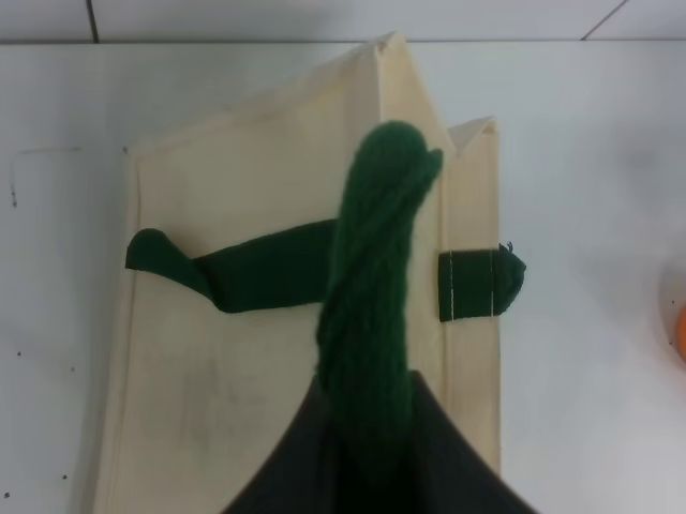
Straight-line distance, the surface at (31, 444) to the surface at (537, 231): 33.5 centimetres.
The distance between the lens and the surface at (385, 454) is 9.6 centimetres.
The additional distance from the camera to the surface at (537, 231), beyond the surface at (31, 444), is 9.5 centimetres.
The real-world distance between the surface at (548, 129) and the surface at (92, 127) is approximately 30.4 centimetres.
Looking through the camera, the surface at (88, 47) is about 39.9 centimetres away.
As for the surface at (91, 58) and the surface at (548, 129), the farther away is the surface at (548, 129).
